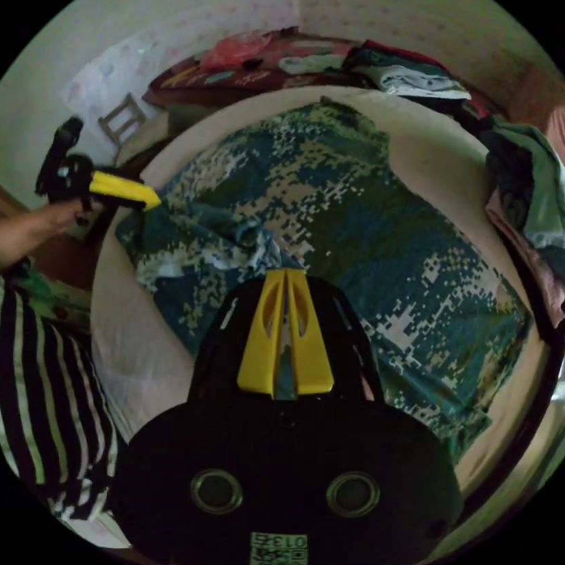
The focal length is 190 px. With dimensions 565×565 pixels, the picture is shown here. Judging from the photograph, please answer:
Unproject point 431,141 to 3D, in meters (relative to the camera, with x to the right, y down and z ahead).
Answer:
(0.346, -0.321, 0.284)

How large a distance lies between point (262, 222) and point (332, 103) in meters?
0.38

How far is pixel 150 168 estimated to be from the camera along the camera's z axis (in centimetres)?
37.4

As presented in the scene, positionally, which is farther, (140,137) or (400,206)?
(140,137)

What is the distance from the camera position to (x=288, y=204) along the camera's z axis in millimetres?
284

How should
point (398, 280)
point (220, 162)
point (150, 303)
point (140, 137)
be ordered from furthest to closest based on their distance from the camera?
point (140, 137)
point (220, 162)
point (150, 303)
point (398, 280)

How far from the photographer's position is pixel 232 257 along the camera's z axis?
258 mm

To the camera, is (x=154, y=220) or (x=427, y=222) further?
(x=154, y=220)

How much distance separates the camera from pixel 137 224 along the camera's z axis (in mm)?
306

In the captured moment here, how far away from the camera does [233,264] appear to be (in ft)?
0.85

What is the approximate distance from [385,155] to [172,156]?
48.9 cm

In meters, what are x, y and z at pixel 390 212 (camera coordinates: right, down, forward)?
(0.167, -0.107, 0.257)

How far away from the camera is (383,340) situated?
0.699ft

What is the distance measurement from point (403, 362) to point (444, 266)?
15.4 centimetres

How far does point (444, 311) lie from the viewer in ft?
0.69

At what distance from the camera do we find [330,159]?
0.29 meters

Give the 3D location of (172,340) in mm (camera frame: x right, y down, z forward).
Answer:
(-165, 88, 254)

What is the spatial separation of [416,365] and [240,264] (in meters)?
0.27

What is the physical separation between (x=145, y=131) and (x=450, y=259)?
6.393 ft

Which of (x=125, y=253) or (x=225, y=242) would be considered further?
(x=125, y=253)

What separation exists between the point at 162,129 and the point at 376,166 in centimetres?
154.3

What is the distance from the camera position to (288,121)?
338mm

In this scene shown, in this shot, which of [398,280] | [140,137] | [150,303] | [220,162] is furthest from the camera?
[140,137]
